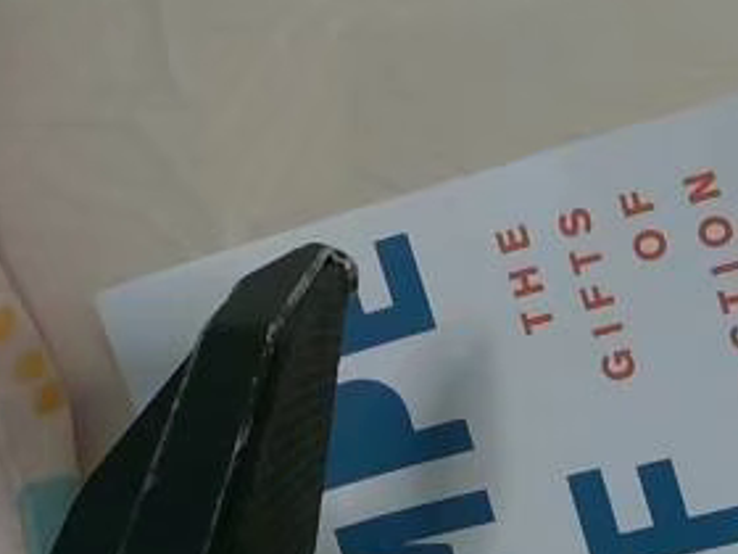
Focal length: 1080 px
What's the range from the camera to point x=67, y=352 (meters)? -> 0.325
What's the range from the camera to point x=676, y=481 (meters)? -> 0.253
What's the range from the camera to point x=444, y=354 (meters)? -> 0.264
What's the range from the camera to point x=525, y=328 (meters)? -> 0.258
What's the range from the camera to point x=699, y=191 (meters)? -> 0.239
